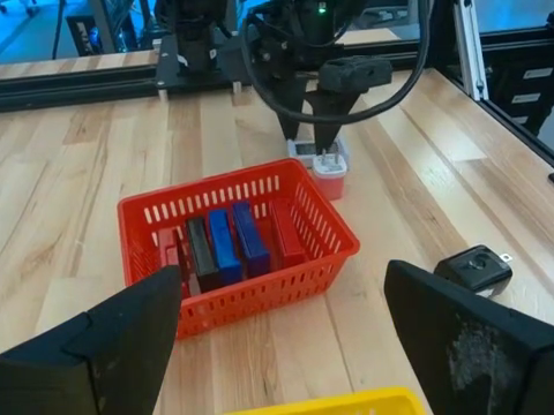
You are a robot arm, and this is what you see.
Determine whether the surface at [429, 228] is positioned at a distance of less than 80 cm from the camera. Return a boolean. true
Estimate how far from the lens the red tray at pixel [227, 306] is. It's about 24.4 cm away.
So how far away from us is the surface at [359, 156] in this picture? Around 42.3 cm.
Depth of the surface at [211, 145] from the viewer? Looks like 44.4 cm.
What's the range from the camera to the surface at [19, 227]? About 34.4 cm from the camera.
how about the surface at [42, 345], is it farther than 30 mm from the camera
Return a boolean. true
